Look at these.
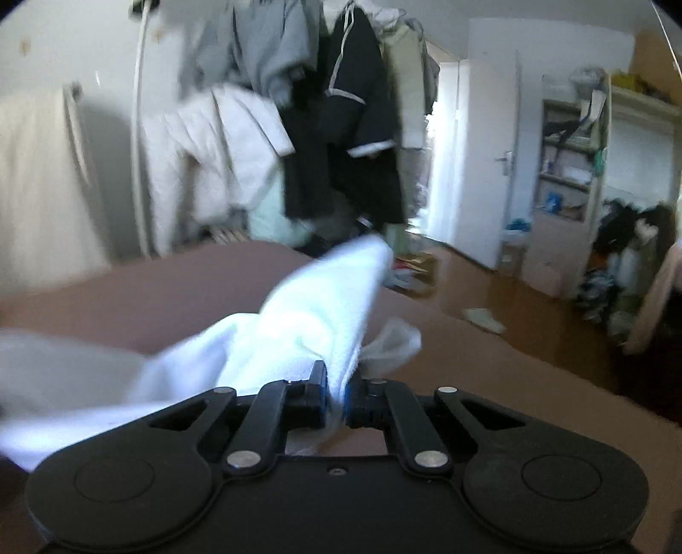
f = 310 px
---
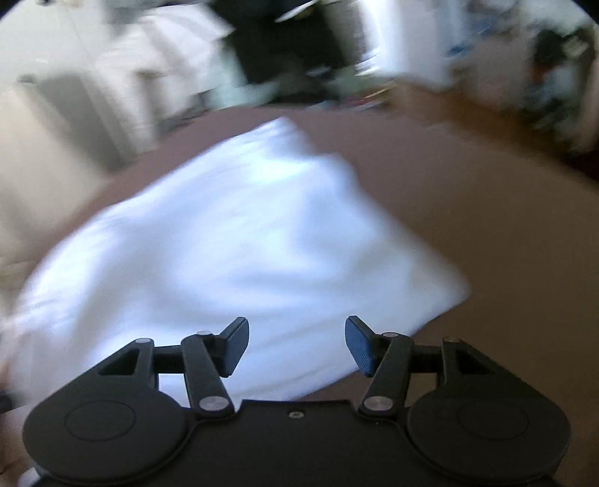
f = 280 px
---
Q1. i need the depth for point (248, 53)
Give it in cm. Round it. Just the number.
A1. 97

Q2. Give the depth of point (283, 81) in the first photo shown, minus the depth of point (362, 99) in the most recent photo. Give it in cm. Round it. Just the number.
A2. -76

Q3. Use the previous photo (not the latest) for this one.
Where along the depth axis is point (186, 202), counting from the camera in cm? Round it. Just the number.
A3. 100

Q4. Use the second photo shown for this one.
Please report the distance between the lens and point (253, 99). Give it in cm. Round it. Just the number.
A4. 110

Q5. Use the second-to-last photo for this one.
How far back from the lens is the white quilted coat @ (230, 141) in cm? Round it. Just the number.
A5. 99

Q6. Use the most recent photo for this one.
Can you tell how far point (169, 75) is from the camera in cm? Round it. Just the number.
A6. 87

